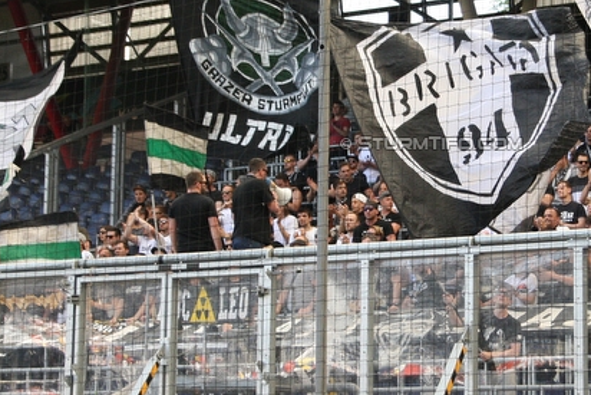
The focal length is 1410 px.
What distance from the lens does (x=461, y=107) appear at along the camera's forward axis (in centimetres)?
771

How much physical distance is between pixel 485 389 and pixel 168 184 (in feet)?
15.6

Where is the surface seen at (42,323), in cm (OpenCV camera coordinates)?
(-175, 87, 1008)

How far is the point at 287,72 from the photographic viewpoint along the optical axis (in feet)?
28.0

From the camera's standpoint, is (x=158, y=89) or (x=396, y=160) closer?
(x=396, y=160)

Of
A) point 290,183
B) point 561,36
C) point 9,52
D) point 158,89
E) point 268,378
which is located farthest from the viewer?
point 9,52

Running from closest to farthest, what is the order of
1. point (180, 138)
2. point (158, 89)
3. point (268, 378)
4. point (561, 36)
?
point (561, 36)
point (268, 378)
point (180, 138)
point (158, 89)

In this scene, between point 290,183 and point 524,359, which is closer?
point 524,359

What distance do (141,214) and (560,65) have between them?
7693mm

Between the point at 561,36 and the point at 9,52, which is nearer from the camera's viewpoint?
the point at 561,36

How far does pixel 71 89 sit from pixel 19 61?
1003 mm

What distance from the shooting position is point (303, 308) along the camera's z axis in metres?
8.97

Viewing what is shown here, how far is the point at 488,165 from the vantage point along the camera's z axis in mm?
7602

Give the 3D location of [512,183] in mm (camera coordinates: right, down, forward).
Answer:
(1174, -76, 7584)

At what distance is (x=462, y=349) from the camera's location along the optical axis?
8.24 metres

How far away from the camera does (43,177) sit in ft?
53.6

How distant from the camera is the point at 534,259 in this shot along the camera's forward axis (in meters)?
8.13

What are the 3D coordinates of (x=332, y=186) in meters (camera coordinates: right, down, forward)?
(0.38, -0.12, 14.85)

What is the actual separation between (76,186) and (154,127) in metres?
4.58

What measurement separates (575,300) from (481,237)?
2.21 feet

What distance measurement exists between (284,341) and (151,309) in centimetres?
106

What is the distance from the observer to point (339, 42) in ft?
26.2

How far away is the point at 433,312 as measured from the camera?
8.43m
